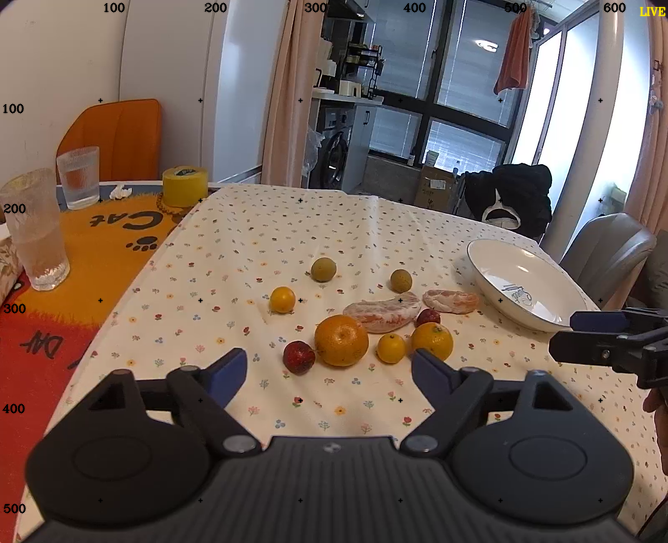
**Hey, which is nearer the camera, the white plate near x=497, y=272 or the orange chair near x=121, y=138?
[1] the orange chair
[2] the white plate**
2

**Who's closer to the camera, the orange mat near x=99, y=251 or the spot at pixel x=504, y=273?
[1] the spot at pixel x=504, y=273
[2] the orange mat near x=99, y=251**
2

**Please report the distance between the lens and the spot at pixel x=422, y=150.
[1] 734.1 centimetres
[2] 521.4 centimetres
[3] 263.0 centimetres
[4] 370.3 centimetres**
3

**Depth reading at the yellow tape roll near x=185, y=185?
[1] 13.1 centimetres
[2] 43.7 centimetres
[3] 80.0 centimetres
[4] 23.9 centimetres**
2

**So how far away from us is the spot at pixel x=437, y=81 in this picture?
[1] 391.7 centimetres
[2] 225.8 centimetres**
2

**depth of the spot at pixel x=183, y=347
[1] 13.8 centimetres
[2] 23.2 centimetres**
2

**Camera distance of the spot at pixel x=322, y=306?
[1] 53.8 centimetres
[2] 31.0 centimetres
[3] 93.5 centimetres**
2

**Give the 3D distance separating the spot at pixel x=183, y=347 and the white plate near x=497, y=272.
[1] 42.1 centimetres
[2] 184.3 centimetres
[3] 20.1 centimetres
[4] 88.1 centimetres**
1

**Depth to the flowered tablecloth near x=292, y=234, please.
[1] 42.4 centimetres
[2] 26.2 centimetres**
1

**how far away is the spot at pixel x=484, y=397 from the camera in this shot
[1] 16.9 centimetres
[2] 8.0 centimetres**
2

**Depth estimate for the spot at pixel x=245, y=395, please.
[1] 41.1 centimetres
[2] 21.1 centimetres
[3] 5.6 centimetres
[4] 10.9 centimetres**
2

